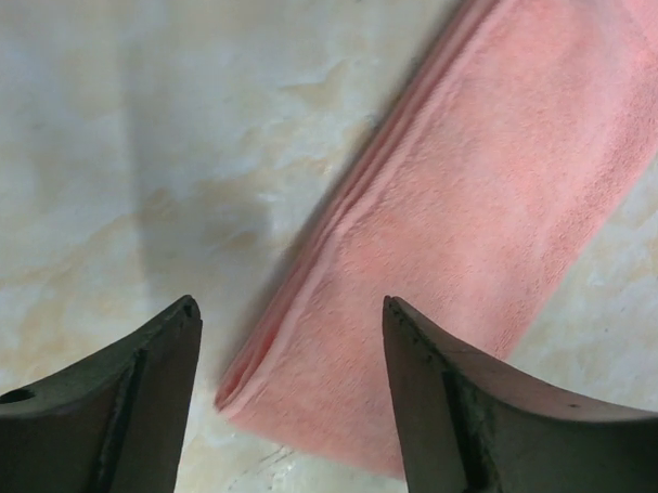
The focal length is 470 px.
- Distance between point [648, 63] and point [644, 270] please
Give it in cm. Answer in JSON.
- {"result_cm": 14}
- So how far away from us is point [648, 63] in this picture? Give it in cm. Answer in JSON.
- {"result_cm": 25}
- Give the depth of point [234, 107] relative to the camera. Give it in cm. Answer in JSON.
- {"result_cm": 16}
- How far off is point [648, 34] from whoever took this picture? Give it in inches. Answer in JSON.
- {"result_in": 9}
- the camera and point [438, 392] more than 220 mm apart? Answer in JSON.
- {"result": false}
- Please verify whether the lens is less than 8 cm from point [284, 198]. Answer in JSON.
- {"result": false}
